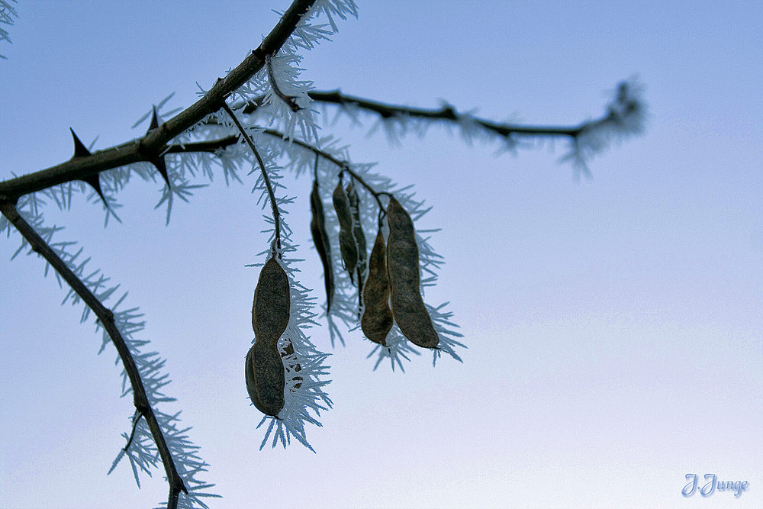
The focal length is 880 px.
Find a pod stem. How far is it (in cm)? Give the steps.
Position in the image: (262, 169)
Opposite edges: (224, 101), (279, 256)
Apparent size = √((279 - 224)² + (256 - 101)²) = 164 px
True size ≈ 7.3 cm
Distance = focal length × true size / apparent size = 880 × 7.3 / 164 = 39.2 cm
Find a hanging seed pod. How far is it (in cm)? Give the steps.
Position in the image: (268, 339)
Opposite edges: (264, 413), (273, 257)
Apparent size = √((273 - 264)² + (413 - 257)²) = 156 px
True size ≈ 6.7 cm
Distance = focal length × true size / apparent size = 880 × 6.7 / 156 = 37.8 cm
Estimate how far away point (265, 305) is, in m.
0.38
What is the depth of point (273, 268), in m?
0.39
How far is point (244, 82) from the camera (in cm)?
36.2
